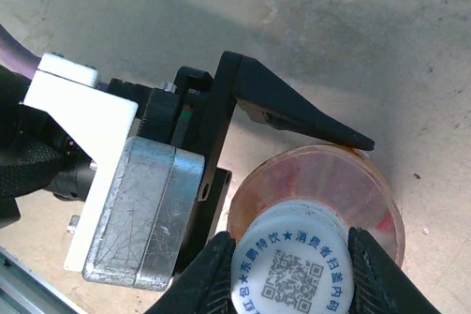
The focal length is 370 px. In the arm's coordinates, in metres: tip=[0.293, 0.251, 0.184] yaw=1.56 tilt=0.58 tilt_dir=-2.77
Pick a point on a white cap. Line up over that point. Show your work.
White cap: at (289, 278)
Spot straight below the gripper: (293, 249)
Gap right in the image ≈ 0.003 m
Gap up in the image ≈ -0.003 m
Image right, in the arm's axes = (cos(yaw), sin(yaw)) = (cos(1.56), sin(1.56)) = (0.011, 1.000)
Image up, in the arm's axes = (-sin(yaw), cos(yaw)) = (-1.000, 0.011)
Move = gap right · image right + gap up · image up = 0.003 · (0.011, 1.000) + (-0.003) · (-1.000, 0.011) = (0.003, 0.003) m
Goal = tip + move = (0.293, 0.251) + (0.003, 0.003) = (0.296, 0.254) m
Length of the move = √(0.003² + 0.003²) = 0.004 m
Lined up before moving (within 0.02 m)? 0.004 < 0.02, so yes
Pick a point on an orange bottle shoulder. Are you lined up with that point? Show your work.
Orange bottle shoulder: at (330, 183)
Spot straight below the gripper: (293, 249)
Gap right in the image ≈ 0.003 m
Gap up in the image ≈ 0.012 m
Image right, in the arm's axes = (cos(yaw), sin(yaw)) = (cos(1.56), sin(1.56)) = (0.011, 1.000)
Image up, in the arm's axes = (-sin(yaw), cos(yaw)) = (-1.000, 0.011)
Move = gap right · image right + gap up · image up = 0.003 · (0.011, 1.000) + 0.012 · (-1.000, 0.011) = (-0.012, 0.003) m
Goal = tip + move = (0.293, 0.251) + (-0.012, 0.003) = (0.281, 0.254) m
Length of the move = √((-0.012)² + 0.003²) = 0.012 m
Lined up (within 0.02 m)? 0.012 < 0.02, so yes
